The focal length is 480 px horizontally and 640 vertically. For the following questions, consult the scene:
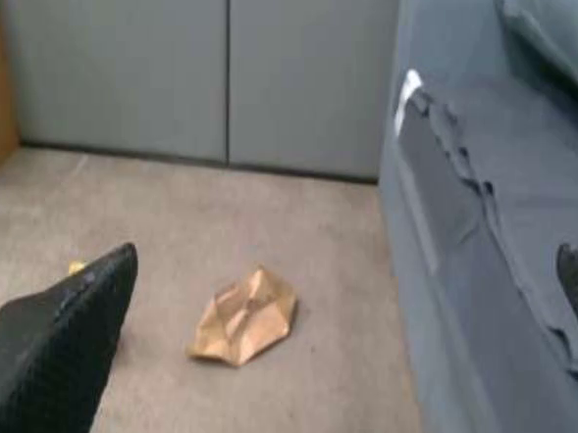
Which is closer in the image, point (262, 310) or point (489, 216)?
point (489, 216)

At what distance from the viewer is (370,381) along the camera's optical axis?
0.756 metres

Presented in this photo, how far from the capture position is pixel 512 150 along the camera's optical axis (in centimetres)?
59.4

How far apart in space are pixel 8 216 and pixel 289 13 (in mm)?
716

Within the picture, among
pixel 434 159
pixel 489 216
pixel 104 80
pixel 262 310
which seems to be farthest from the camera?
pixel 104 80

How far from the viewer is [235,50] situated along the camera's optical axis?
1.196m

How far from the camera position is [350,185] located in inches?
50.32

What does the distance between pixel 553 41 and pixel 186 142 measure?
88.5 cm

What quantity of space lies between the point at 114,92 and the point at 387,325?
83.2 cm

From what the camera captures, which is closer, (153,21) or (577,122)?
(577,122)

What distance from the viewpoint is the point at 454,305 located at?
1.517 feet

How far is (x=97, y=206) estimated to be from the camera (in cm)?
110.5

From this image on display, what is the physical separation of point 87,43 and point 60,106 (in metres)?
0.157

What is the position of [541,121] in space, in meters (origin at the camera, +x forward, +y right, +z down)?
(0.686, 0.367, -0.103)

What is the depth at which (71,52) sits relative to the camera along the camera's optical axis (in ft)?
3.989

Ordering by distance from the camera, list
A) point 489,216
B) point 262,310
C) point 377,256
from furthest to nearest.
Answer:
point 377,256 > point 262,310 > point 489,216

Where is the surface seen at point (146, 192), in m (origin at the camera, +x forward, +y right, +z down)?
(1.168, -0.342, -0.042)

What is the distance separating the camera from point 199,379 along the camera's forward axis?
2.409 feet

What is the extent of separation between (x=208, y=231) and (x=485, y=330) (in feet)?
2.434

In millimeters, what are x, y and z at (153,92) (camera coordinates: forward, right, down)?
(1245, -344, -236)

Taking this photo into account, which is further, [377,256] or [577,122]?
[377,256]

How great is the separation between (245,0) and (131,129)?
39.9cm

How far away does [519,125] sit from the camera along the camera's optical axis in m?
0.669
